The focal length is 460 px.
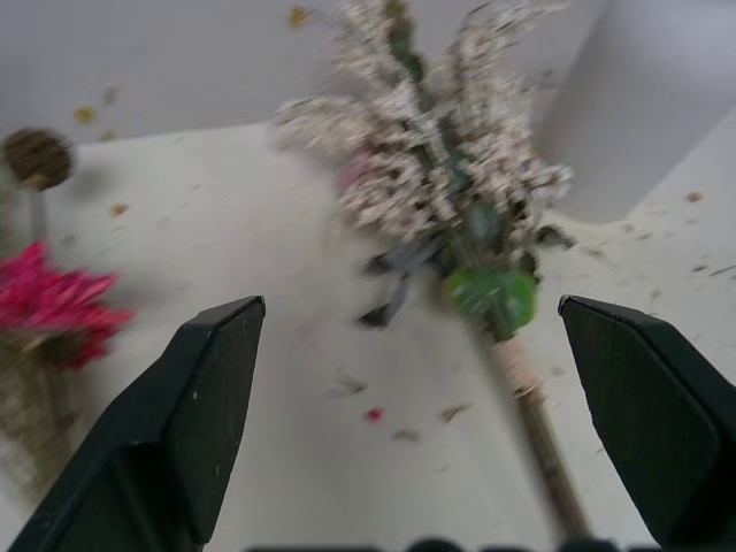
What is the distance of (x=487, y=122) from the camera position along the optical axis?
0.217m

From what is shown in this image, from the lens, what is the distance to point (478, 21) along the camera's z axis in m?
0.227

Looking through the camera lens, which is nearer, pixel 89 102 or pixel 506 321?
pixel 506 321

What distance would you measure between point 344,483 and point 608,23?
0.244 meters

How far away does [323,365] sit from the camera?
21.8 cm

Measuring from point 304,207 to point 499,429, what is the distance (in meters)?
0.158

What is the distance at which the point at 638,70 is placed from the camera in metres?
0.202

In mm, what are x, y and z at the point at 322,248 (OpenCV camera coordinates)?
(-25, -17, 250)

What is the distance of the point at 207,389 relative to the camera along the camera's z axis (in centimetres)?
7.1

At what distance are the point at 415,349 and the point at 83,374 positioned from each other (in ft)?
0.508

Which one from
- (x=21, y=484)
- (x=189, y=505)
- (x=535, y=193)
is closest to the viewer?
(x=189, y=505)

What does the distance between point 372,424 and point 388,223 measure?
0.093 meters

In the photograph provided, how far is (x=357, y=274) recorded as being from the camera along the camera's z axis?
0.801 feet

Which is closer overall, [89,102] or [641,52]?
[641,52]

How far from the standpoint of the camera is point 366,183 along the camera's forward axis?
21.5 centimetres

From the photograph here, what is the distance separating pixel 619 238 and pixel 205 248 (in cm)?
24.7

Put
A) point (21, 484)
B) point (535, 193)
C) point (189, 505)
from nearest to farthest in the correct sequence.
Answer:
point (189, 505) → point (21, 484) → point (535, 193)

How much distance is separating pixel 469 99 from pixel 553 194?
0.070m

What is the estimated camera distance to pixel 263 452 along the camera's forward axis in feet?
0.640

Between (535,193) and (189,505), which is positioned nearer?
(189,505)

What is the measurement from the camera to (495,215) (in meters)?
0.214

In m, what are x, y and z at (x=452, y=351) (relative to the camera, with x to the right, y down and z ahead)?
(0.043, 0.036, 0.229)

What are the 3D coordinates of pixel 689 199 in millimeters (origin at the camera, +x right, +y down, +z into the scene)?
(219, -55, 305)
